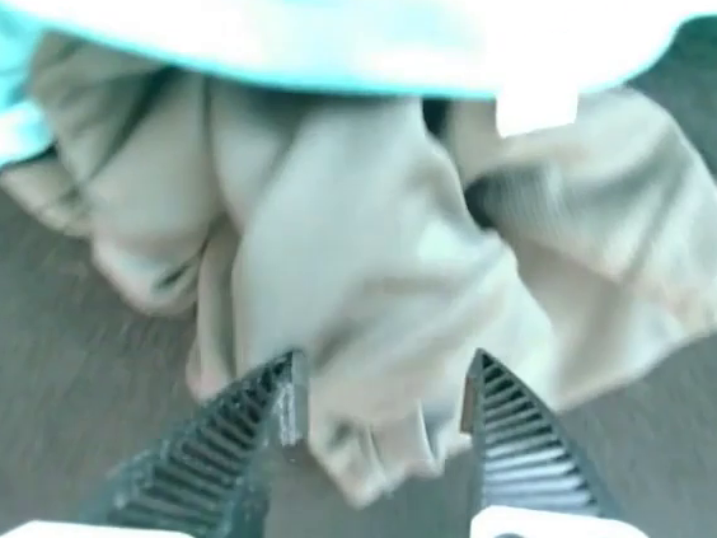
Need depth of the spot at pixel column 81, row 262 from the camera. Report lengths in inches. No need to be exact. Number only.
8

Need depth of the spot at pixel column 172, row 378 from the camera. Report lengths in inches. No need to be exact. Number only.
7

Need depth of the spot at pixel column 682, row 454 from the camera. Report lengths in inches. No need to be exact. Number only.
6

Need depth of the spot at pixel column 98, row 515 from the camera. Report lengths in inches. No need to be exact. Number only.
3

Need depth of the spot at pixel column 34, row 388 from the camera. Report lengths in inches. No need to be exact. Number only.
8

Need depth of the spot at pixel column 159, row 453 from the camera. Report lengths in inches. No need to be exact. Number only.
4

